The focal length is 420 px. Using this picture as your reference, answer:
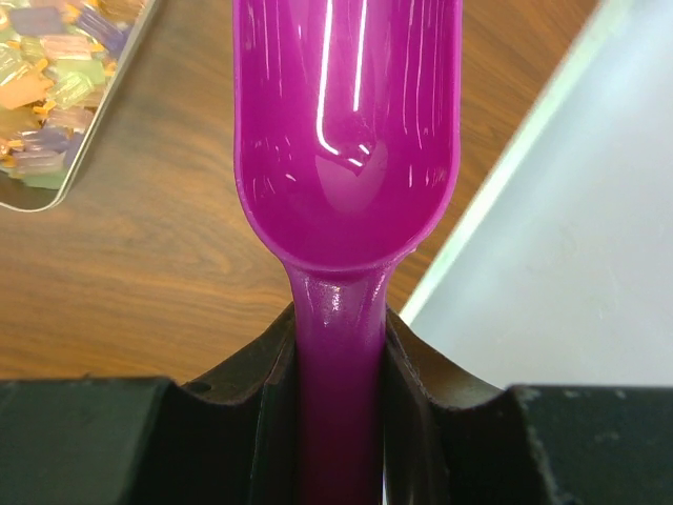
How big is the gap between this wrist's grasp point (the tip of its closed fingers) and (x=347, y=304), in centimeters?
4.9

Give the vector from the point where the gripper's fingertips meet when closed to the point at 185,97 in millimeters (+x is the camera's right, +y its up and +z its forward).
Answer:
(-119, 140, 160)

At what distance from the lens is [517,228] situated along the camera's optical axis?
17.79 inches

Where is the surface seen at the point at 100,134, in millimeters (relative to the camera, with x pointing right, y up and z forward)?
(-180, 92, 301)

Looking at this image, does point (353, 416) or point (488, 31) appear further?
point (488, 31)

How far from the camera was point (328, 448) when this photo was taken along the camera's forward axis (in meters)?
0.10

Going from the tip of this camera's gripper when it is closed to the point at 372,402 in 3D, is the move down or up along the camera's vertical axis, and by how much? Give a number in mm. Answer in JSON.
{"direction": "down", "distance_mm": 18}

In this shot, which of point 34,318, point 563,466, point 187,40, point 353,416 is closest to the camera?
point 563,466

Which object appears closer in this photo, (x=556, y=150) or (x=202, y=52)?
(x=202, y=52)

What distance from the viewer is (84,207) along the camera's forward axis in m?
0.32

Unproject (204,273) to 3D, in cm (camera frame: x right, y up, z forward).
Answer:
(-12.7, -1.2, 37.4)

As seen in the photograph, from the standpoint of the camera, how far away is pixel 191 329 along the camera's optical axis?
1.288ft

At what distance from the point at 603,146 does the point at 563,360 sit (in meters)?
0.22

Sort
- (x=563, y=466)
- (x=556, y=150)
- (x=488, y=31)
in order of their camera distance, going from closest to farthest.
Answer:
(x=563, y=466) → (x=488, y=31) → (x=556, y=150)

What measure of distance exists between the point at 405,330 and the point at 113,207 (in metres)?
0.30

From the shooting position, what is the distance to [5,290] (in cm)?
32.4

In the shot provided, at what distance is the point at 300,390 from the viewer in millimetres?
105

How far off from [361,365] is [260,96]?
77 millimetres

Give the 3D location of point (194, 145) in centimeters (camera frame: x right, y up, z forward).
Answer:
(-11.9, 9.0, 32.6)

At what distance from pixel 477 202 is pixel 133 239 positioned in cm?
33.6

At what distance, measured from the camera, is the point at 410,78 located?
11.5 cm

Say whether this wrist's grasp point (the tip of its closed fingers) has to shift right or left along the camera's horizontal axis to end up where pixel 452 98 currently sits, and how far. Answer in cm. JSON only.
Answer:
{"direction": "right", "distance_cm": 2.9}

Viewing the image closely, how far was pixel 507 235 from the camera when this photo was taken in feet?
1.50

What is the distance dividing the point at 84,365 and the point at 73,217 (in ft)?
0.47

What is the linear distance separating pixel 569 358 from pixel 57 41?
455 millimetres

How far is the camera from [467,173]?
0.42 m

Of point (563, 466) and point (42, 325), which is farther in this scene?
point (42, 325)
